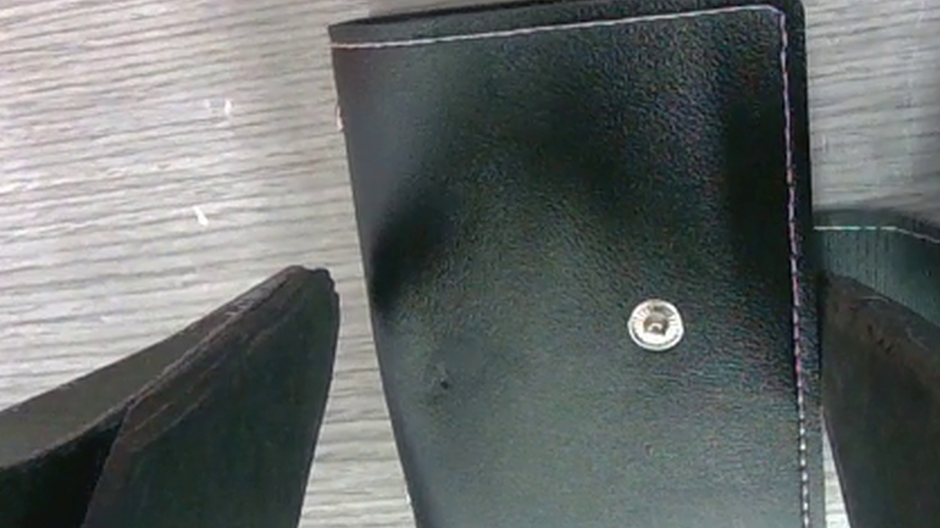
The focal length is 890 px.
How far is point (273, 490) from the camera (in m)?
0.12
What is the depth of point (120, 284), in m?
0.18
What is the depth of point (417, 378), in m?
0.15
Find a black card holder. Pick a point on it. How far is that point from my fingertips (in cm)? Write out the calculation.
Where the fingertips would meet: at (571, 301), depth ≈ 14.9 cm
Black card holder: at (581, 167), depth ≈ 13.9 cm
Ahead = object depth − fingertip depth = 13.9 − 14.9 = -1.0 cm
Right of the fingertips ≈ 0.2 cm
Down from the fingertips ≈ -2.2 cm
Straight-line distance = √(ahead² + right² + down²) = √((-1.0)² + 0.2² + (-2.2)²) = 2.4 cm
